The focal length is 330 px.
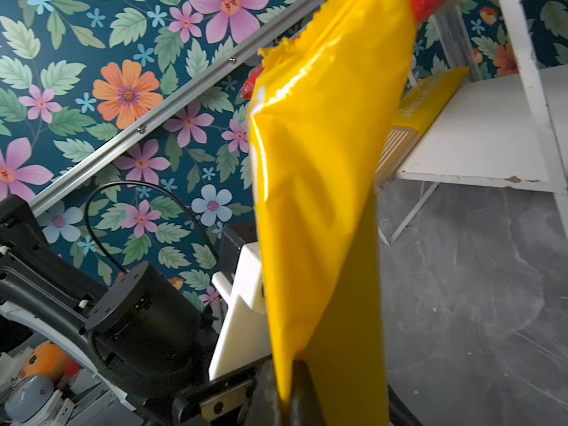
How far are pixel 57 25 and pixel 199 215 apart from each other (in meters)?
0.412

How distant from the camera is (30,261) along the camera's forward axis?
32.0 cm

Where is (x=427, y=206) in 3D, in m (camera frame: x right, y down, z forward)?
(0.262, -0.013, 0.606)

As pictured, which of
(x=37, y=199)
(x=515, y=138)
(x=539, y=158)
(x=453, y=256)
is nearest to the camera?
(x=539, y=158)

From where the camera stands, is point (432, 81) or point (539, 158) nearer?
point (539, 158)

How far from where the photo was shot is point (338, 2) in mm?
75

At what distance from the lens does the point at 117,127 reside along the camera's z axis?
0.625 m

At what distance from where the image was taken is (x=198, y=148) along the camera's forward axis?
2.234 feet

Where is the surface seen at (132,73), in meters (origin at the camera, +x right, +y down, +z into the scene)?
(-0.282, -0.246, 0.602)

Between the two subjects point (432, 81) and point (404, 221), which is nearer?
point (432, 81)

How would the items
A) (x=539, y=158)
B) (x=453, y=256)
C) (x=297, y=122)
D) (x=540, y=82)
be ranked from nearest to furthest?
(x=297, y=122) < (x=540, y=82) < (x=539, y=158) < (x=453, y=256)

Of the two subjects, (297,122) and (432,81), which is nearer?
(297,122)

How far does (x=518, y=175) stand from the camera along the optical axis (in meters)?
0.310

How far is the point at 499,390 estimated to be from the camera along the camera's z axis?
0.351m

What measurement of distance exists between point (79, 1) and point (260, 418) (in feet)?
2.307

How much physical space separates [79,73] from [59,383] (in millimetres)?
684

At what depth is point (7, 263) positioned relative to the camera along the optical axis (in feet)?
1.033

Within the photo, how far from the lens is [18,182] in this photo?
2.012 feet

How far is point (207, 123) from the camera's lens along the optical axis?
66.9 centimetres

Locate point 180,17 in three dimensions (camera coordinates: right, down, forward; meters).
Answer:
(-0.191, -0.342, 0.592)

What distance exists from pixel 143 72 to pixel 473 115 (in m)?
0.557

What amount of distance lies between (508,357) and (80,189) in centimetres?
72.2

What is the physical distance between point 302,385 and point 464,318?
42.1 centimetres
